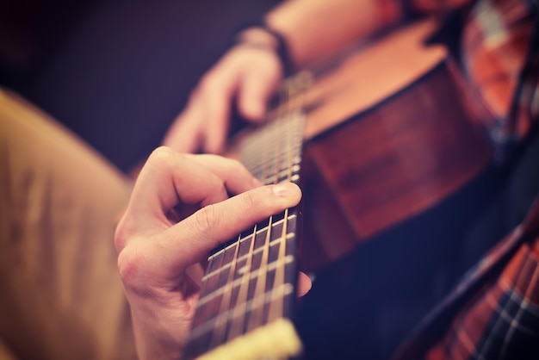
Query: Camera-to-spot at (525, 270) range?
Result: About 28.7 cm.
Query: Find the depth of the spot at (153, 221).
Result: About 25.9 cm.
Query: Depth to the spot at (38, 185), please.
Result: About 45.9 cm.
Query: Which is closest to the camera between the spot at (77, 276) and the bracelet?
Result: The spot at (77, 276).
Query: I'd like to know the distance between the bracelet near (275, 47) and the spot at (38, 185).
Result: About 27.6 cm.
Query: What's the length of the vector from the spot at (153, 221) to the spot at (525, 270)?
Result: About 21.0 cm.
